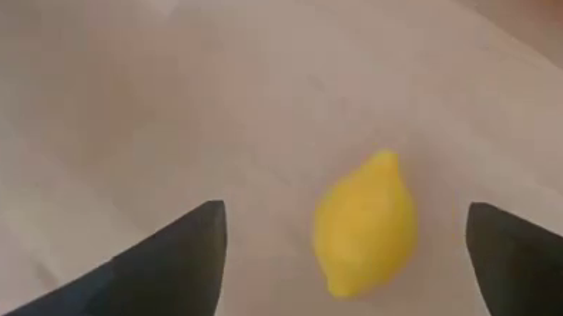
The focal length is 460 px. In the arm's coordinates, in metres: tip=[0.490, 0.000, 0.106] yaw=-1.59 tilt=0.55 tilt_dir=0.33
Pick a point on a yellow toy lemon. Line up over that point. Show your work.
Yellow toy lemon: pixel (364, 239)
Spot straight below the gripper: (379, 219)
Error right in the picture ≈ -0.007 m
Error up in the picture ≈ -0.008 m
Picture right, in the arm's axes = (cos(yaw), sin(yaw)) = (cos(-1.59), sin(-1.59)) = (-0.019, -1.000)
Picture up, in the arm's axes = (-sin(yaw), cos(yaw)) = (1.000, -0.019)
Move = error right × picture right + error up × picture up = -0.007 × (-0.019, -1.000) + (-0.008) × (1.000, -0.019) = (-0.008, 0.007) m
Goal = tip + move = (0.490, 0.000) + (-0.008, 0.007) = (0.482, 0.007) m
Distance to move = √((-0.008)² + 0.007²) = 0.011 m
Lined up before the move (within 0.02 m)? 0.011 < 0.02, so yes
